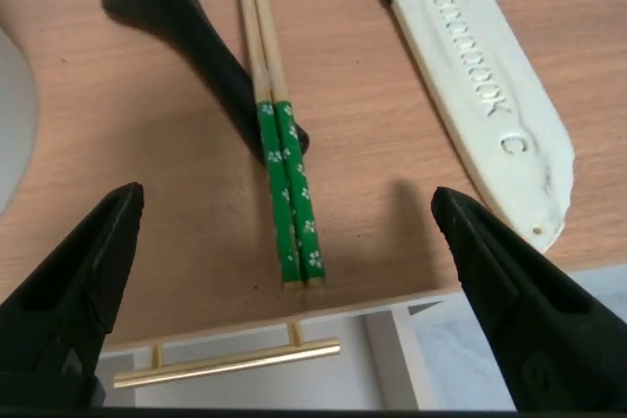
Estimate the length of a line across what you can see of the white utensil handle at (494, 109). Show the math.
True size ~ 4.4 cm
Endpoints: (448, 133), (542, 86)
Size in pixels = sqrt((542 - 448)**2 + (133 - 86)**2) = 105 px
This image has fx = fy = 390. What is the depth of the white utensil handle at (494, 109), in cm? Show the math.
Depth = focal length * true size / size in pixels = 390 * 4.4 / 105 = 16.3 cm
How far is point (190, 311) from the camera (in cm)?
13.2
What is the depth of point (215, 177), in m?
0.156
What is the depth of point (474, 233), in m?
0.098
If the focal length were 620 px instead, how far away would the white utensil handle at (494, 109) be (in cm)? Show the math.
Depth = focal length * true size / size in pixels = 620 * 4.4 / 105 = 26.0 cm
